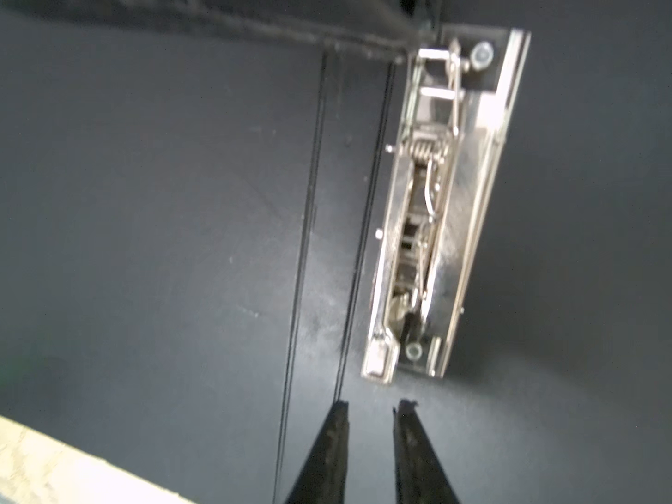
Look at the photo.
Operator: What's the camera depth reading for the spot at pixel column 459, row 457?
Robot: 12.2 cm
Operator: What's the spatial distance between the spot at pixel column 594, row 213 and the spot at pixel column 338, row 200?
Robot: 8.0 cm
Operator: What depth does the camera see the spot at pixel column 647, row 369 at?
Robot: 9.0 cm
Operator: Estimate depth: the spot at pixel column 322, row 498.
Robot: 6.2 cm
